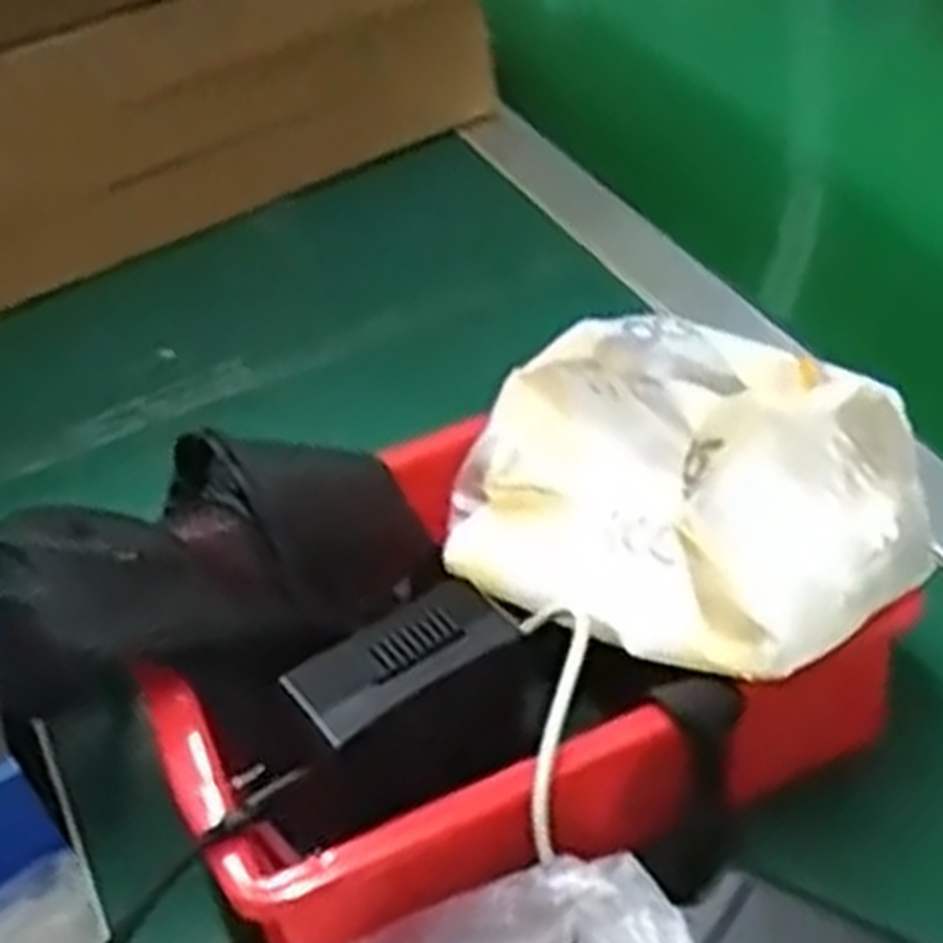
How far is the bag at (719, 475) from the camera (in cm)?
48.4
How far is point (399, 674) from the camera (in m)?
0.432
